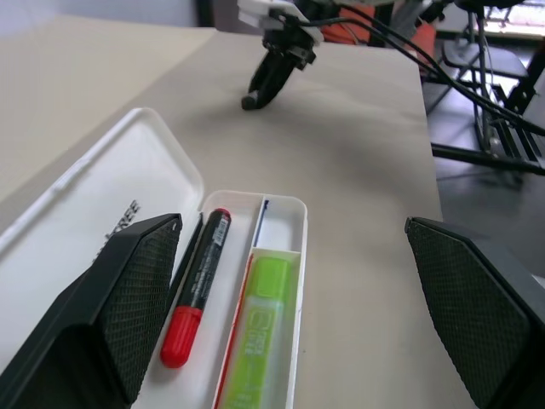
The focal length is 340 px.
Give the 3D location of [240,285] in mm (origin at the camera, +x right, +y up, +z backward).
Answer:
(-23, -59, -248)

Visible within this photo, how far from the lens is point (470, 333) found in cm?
7.1

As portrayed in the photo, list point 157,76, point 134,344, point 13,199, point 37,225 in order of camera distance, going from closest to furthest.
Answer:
point 134,344, point 37,225, point 13,199, point 157,76

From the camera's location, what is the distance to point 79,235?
6.87 inches

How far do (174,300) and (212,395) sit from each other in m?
0.068

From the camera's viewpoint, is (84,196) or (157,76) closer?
(84,196)

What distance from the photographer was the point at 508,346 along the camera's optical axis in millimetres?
60

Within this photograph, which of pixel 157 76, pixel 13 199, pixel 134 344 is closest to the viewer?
pixel 134 344

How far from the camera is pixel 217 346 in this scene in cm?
21.9

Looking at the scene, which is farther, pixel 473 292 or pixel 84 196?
pixel 84 196

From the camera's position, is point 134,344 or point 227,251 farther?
point 227,251

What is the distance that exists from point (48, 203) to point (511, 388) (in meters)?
0.185

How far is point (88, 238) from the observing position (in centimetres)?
17.9

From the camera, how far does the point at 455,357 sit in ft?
0.247

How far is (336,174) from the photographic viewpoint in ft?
1.121

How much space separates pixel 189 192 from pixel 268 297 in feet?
0.374

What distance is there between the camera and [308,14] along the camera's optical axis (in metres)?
0.355

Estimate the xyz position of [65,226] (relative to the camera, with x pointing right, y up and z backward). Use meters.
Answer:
(-0.105, -0.011, -0.168)

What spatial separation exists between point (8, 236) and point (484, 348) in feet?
0.577

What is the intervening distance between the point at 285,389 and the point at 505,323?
0.155m

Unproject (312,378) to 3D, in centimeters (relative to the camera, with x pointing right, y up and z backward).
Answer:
(2.4, -10.3, -19.7)

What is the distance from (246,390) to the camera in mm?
183
